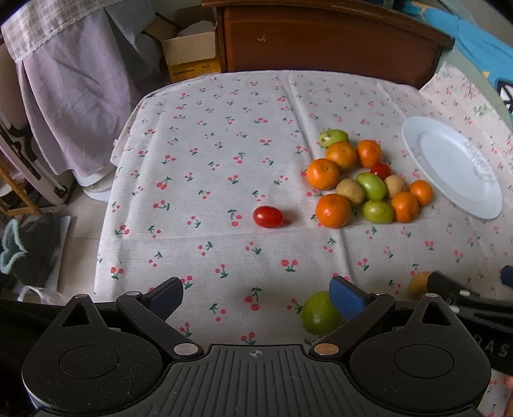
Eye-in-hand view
Horizontal move in the image needed to bring the green fruit at pixel (373, 184) to the red tomato at pixel (266, 216): left.
The vertical direction in the picture that takes the white plate at pixel (449, 161) to the brown wooden headboard at pixel (351, 37) is up.
Which way the white plate at pixel (449, 161) moves to reach the brown wooden headboard at pixel (351, 37), left or right in the image: left.
